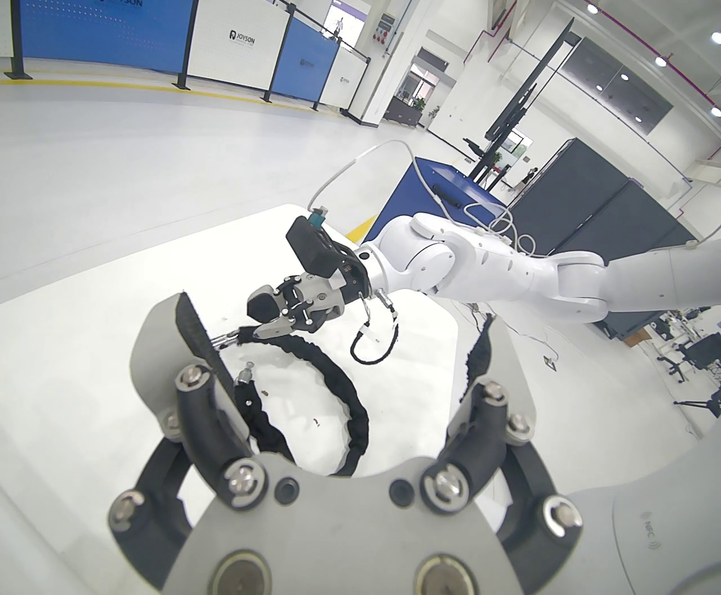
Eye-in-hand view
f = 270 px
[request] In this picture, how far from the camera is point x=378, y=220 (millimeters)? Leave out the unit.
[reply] 1234
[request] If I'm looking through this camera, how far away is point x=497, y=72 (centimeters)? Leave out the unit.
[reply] 459.4
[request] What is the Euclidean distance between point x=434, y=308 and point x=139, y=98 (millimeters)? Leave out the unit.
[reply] 2886
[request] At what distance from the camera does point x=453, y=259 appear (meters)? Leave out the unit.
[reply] 0.354
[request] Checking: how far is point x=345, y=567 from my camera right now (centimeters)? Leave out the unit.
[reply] 4.7
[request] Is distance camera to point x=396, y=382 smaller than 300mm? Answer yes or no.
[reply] No
